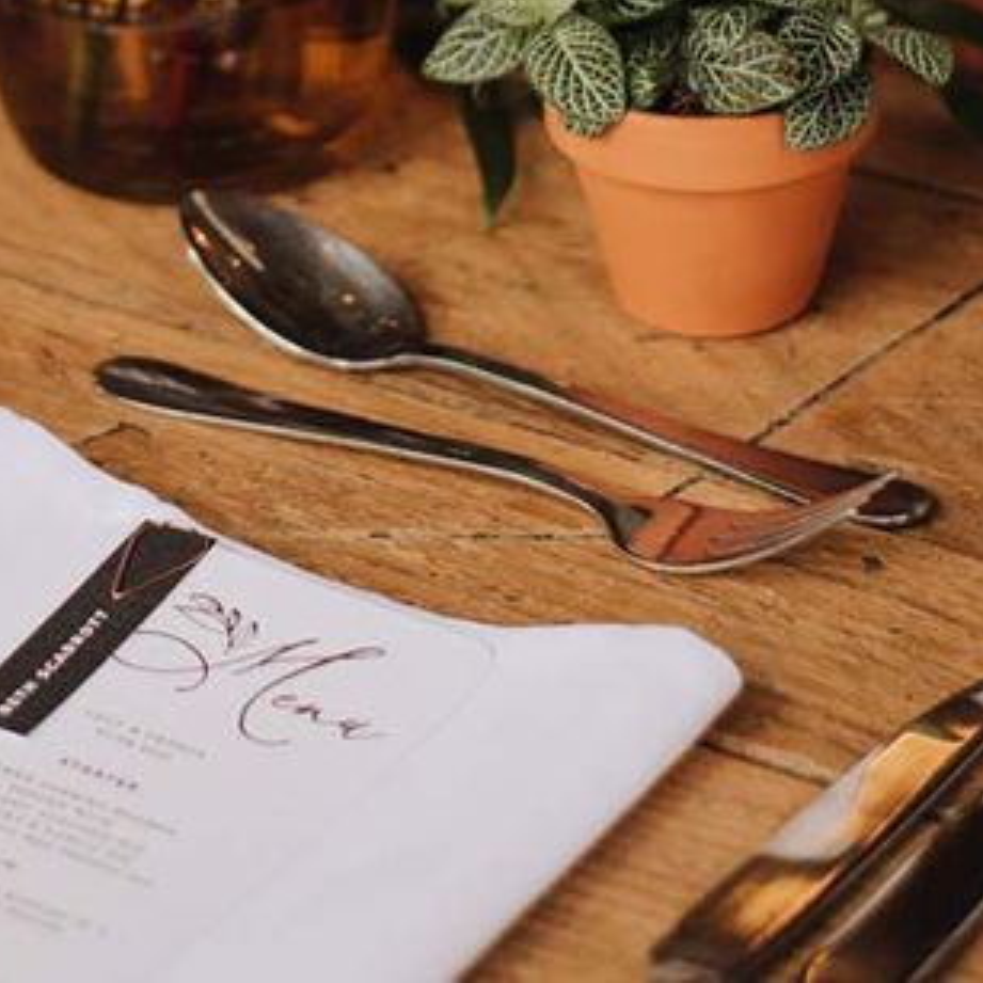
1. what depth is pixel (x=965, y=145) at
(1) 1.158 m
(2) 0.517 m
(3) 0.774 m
1
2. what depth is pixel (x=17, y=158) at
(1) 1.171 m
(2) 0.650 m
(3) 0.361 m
1
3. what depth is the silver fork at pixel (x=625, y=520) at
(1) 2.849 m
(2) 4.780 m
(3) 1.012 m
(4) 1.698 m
3
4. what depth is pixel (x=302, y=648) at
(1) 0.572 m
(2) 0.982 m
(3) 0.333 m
2
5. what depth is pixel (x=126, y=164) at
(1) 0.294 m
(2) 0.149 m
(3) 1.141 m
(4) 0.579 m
3
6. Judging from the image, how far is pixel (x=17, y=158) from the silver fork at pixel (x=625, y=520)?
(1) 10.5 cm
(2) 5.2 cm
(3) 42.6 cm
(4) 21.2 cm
4
